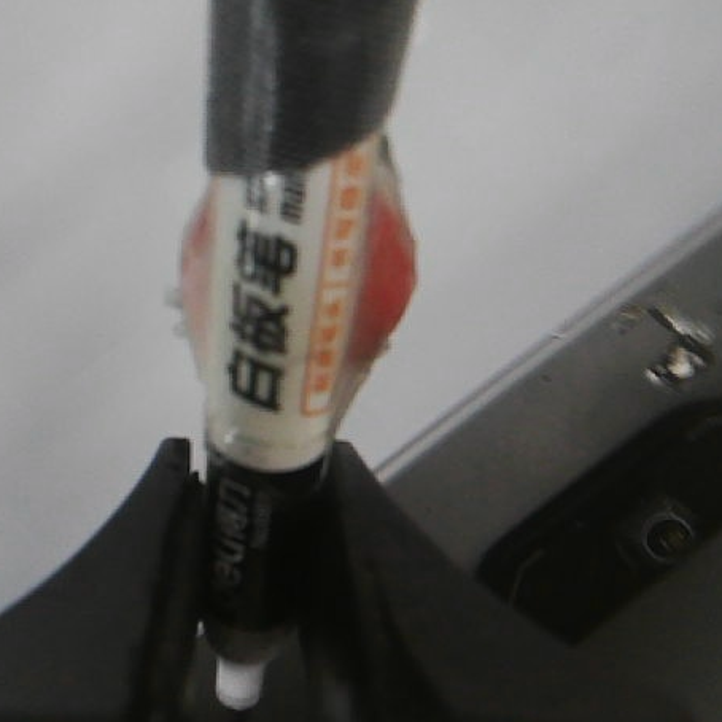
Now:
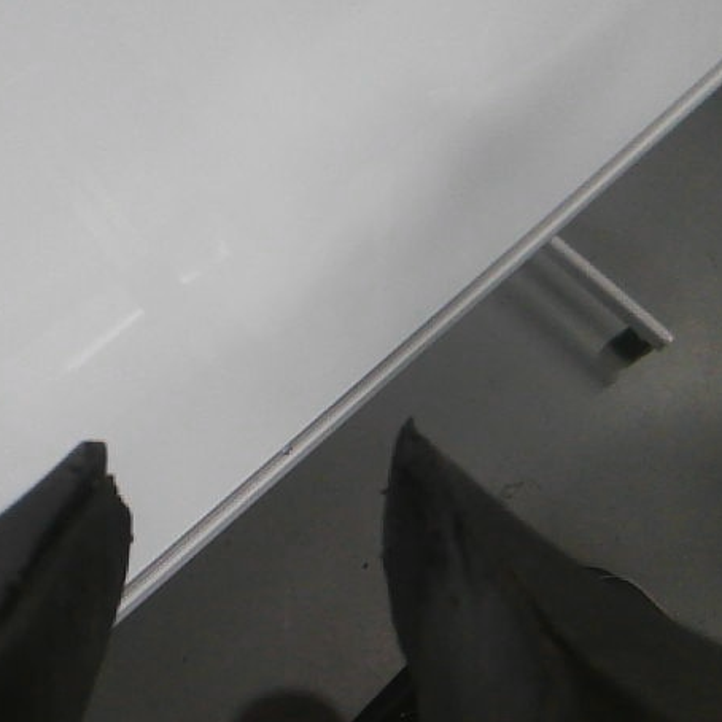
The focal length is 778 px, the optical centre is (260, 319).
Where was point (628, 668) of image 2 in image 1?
on the gripper
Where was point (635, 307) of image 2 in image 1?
out of view
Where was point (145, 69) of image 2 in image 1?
out of view
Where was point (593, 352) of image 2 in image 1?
out of view
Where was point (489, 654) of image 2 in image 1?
on the gripper
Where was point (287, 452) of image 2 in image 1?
[562, 333]
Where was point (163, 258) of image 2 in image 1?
[469, 118]
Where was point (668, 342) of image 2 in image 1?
out of view
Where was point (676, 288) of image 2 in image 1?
out of view
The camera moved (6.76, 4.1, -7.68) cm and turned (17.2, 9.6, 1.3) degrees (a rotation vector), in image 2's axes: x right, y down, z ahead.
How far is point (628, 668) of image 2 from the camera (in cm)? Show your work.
In image 1: it moves with the camera, so can't triangulate
Depth by eye ~ 6.4 cm
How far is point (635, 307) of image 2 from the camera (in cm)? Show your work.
In image 1: out of view, so can't triangulate
Depth by eye ~ 125.3 cm
